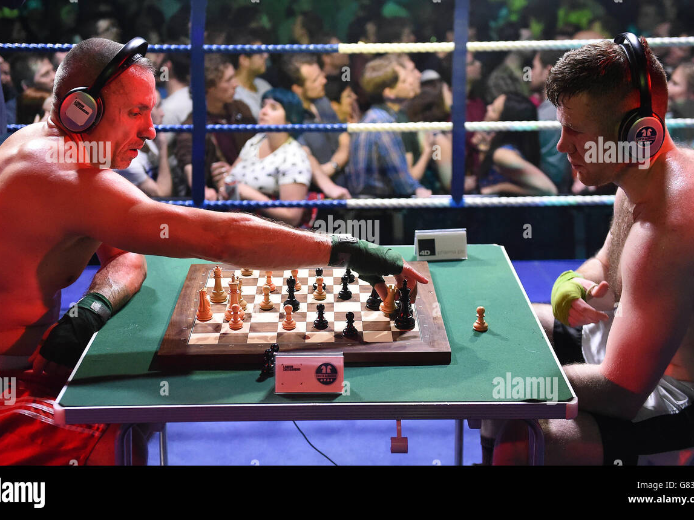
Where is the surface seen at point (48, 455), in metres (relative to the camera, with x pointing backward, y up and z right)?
(-1.82, -0.48, -0.73)

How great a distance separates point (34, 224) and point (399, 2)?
12.0 ft

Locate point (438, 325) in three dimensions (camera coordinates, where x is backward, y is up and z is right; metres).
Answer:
(-2.01, -0.18, 0.25)

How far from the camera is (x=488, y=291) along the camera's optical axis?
7.53 ft

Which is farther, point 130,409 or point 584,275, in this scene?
point 584,275

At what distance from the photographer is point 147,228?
189cm

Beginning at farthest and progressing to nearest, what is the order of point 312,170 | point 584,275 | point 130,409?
point 312,170 > point 584,275 > point 130,409

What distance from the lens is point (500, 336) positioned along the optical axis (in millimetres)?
2000

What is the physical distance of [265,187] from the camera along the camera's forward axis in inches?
171

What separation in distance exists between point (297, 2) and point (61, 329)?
12.0 feet

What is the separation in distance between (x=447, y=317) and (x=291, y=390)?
60 centimetres

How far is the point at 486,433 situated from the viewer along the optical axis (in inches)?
87.3

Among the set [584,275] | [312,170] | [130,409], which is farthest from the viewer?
[312,170]

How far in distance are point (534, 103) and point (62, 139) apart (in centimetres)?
314

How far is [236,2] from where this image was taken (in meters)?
4.98

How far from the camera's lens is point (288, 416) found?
168 cm

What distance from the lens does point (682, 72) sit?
447 cm

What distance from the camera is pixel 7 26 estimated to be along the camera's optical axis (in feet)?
15.8

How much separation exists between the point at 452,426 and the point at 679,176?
5.06ft

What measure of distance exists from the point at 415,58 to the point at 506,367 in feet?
10.4

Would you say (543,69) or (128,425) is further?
(543,69)

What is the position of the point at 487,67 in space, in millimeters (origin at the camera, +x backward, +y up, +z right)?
(-4735, 1228, 894)

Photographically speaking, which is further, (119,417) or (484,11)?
(484,11)
